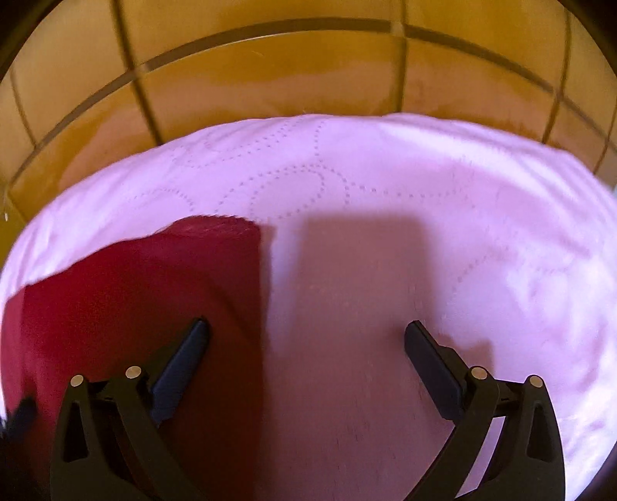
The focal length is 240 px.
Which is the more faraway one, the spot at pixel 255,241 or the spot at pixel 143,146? the spot at pixel 143,146
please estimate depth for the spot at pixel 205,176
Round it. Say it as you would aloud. twenty centimetres
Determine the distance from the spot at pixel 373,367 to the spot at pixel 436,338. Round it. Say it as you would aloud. four centimetres
